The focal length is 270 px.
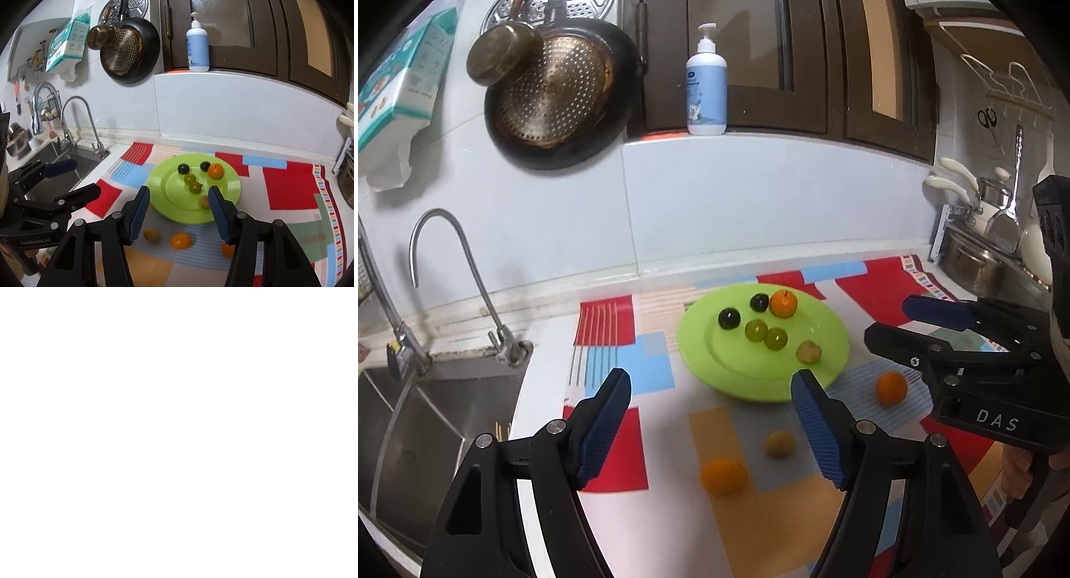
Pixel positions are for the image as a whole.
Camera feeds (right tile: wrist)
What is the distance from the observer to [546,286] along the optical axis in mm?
390

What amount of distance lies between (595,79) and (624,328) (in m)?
0.336

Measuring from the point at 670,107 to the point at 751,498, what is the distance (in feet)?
1.662

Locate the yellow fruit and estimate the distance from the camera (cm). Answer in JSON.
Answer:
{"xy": [779, 444], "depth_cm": 21.0}

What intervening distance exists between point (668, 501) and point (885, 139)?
0.725 meters

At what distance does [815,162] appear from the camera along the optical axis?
15.07 inches

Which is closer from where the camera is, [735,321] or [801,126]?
[735,321]

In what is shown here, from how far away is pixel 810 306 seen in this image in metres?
0.382

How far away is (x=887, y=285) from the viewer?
45.4cm

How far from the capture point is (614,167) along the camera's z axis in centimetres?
32.5

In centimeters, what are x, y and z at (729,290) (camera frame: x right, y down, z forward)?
(2.9, -1.6, 41.6)

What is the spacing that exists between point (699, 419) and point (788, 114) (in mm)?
493

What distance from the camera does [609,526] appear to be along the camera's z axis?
15.8 centimetres

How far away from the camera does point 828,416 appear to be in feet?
0.257

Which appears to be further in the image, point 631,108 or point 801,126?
point 801,126

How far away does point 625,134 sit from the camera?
33.5 centimetres

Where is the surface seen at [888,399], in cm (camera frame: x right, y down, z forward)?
(19.0, 10.5, 23.4)

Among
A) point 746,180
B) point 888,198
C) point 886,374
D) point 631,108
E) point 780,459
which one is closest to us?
point 780,459

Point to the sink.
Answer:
(439, 400)
